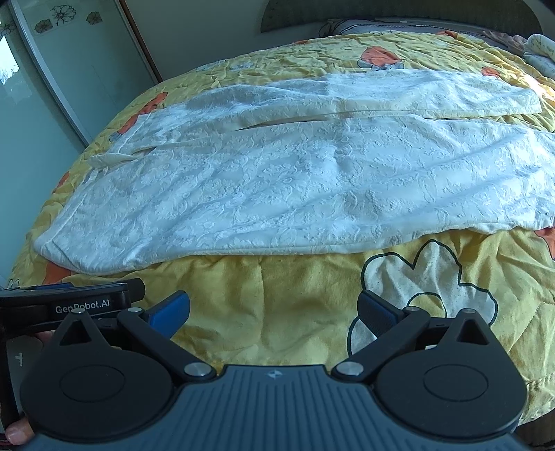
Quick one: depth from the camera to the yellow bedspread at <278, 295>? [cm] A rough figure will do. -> Roughly 18 cm from the viewpoint.
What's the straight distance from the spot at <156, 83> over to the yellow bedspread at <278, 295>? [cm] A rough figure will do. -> Around 177 cm.
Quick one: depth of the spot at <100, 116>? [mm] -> Somewhere near 948 mm.
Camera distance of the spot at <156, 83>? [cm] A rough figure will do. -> Somewhere near 138 cm.
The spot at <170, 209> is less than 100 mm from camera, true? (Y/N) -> N
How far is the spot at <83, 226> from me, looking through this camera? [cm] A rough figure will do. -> Roughly 29 cm from the viewpoint.
